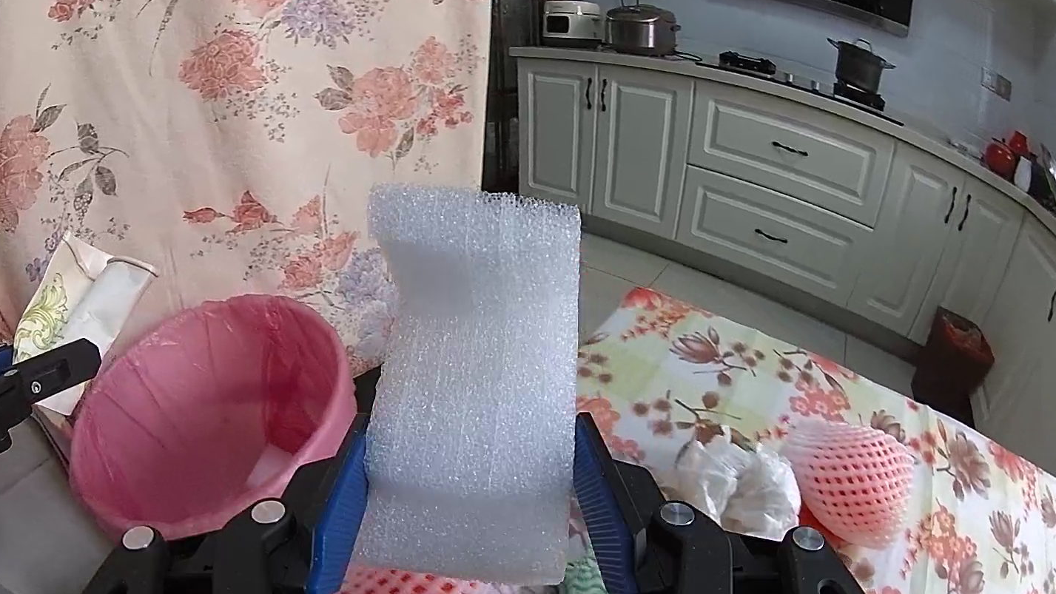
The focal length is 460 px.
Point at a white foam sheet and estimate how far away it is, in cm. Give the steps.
Position in the image: (478, 381)
Opposite edges: (379, 381), (575, 390)
Span in pixels = sqrt((575 - 379)^2 + (390 - 381)^2) = 196 px
Real span ≈ 5.0 cm
Distance = focal length * real span / span in pixels = 460 * 5.0 / 196 = 11.7 cm
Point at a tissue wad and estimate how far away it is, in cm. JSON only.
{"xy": [737, 477], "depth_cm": 22.6}
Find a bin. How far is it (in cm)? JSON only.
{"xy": [212, 403], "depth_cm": 40.0}
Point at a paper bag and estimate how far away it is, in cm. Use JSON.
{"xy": [86, 299], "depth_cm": 16.1}
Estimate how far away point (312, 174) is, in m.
0.463
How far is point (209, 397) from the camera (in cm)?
39.7
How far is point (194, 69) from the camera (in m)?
0.322
